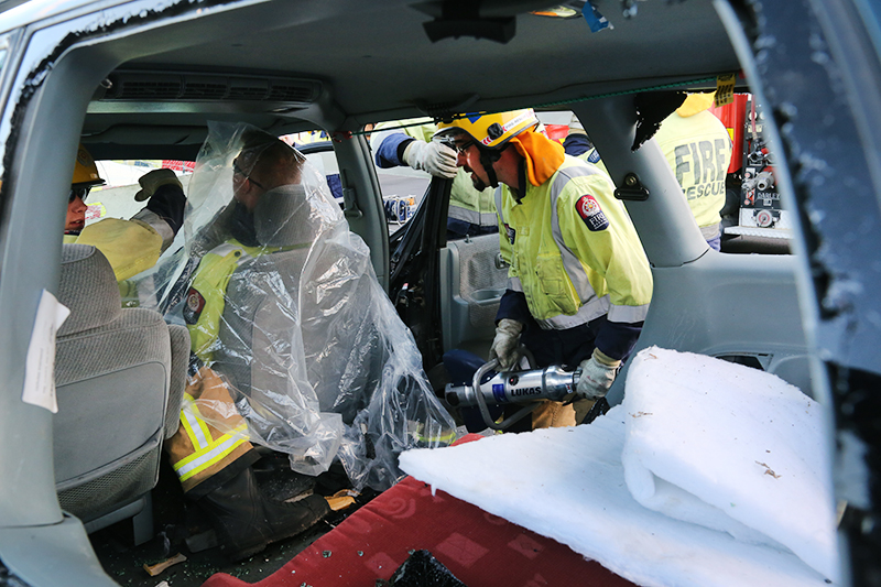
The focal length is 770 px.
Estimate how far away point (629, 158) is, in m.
1.940
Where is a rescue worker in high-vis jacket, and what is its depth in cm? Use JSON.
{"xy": [210, 395], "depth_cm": 207.5}
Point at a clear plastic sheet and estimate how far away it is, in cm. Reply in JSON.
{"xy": [296, 318], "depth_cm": 218.0}
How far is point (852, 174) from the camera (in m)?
0.807
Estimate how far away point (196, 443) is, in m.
1.999
